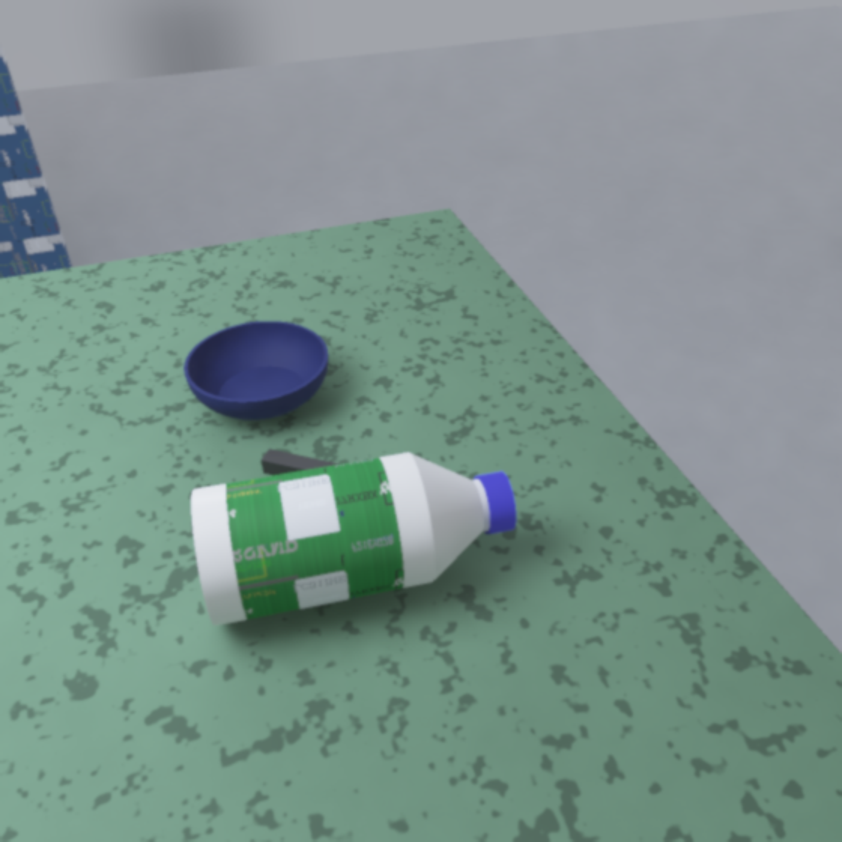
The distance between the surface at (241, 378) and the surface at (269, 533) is 0.208 metres.
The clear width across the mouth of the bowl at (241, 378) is 0.086 metres.
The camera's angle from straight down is 51 deg.
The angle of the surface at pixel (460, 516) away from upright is 30 deg.
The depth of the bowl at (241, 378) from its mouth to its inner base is 0.026 metres.
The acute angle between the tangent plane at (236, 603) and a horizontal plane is 90 deg.
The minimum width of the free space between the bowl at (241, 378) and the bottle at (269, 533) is 0.086 metres.
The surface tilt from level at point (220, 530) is 25 deg.
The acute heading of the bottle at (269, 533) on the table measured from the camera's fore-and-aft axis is 77 deg.
